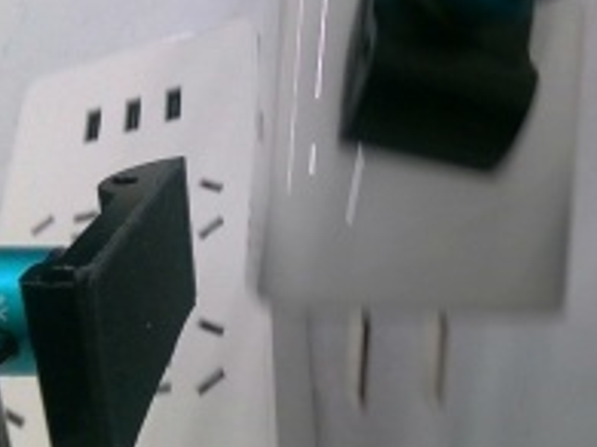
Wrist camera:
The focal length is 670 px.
At what distance from the camera does the point at (454, 430) appear?
about 17 cm
How far apart, point to point, are the point at (194, 234) and the white power strip @ (133, 120)?
about 5 cm
Give me the depth of the point at (313, 329).
about 19 cm
How far off is the point at (176, 295) from whoever took this picture?
about 11 cm
distance camera the white power strip @ (133, 120)
about 21 cm
I want to know how far the point at (123, 264) is from the camera.
about 8 cm
Estimate the camera's range to the point at (488, 78).
about 8 cm
Camera-to-point at (4, 50) range?
about 30 cm
